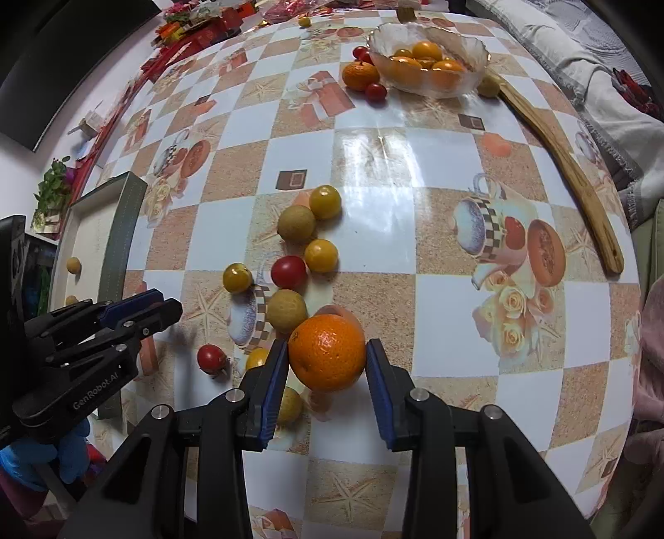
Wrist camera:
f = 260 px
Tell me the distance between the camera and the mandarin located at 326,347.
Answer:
Roughly 0.102 meters
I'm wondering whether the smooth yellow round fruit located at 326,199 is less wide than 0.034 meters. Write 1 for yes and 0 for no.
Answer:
1
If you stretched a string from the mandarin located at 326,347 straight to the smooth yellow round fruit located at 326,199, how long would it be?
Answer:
Roughly 0.105 meters
